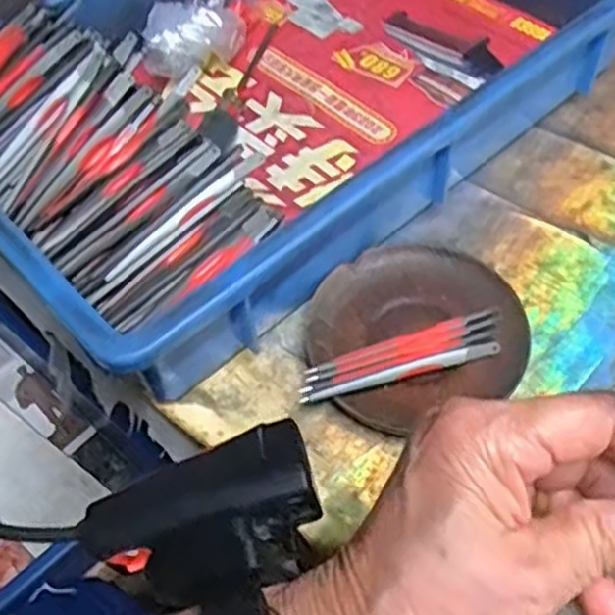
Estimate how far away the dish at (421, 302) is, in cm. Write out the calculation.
Opposite edges: (302, 340), (530, 340)
Physical size ~ 12.2 cm
Size in pixels = 530 - 302 = 228 px
Focal length ~ 730 px
Distance from the camera = focal length * physical size / size in pixels = 730 * 12.2 / 228 = 39.1 cm
